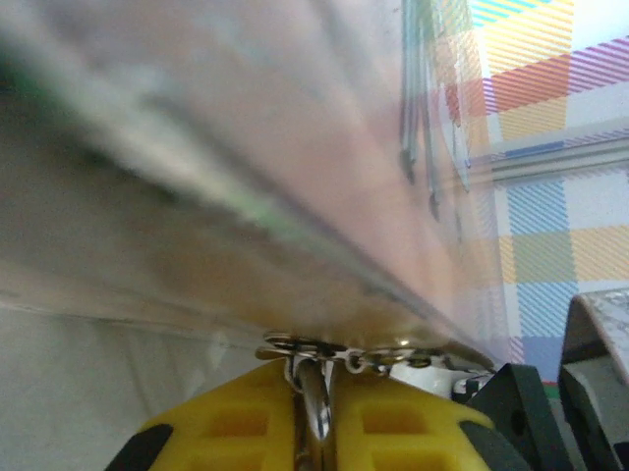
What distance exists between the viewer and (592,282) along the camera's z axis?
609 millimetres

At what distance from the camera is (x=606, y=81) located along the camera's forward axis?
0.50m

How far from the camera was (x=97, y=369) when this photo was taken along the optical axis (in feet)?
0.32

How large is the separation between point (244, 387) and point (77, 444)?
0.165 ft

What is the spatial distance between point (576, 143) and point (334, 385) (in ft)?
2.44

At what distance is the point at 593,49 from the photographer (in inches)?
17.78

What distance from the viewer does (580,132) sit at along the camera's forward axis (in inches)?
24.09

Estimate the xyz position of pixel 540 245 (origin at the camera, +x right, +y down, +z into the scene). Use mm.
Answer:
(399, 16, 662)

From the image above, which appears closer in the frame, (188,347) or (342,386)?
(342,386)

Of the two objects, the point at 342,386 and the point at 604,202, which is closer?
the point at 342,386

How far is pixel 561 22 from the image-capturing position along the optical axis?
0.42 metres

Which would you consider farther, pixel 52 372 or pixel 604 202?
pixel 604 202

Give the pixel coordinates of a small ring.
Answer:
[296,344]

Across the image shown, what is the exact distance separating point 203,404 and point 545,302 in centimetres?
70.1

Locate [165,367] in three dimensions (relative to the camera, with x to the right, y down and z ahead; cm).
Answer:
(-4.3, 4.0, 11.6)

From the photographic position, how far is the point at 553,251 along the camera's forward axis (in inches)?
25.50

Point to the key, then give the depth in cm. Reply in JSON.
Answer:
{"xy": [316, 408], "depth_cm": 6.8}

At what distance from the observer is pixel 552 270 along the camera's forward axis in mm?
641
